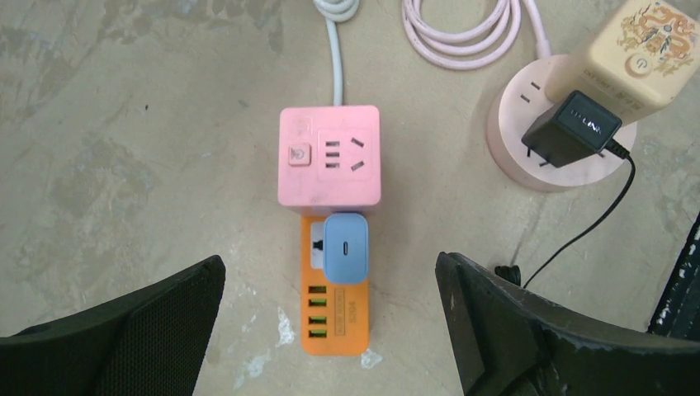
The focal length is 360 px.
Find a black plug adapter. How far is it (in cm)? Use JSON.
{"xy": [572, 131], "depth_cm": 21.0}
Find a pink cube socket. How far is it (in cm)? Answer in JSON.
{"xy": [328, 181], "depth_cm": 20.0}
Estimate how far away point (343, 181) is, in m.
0.199
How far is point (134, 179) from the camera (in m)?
0.303
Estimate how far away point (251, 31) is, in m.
0.310
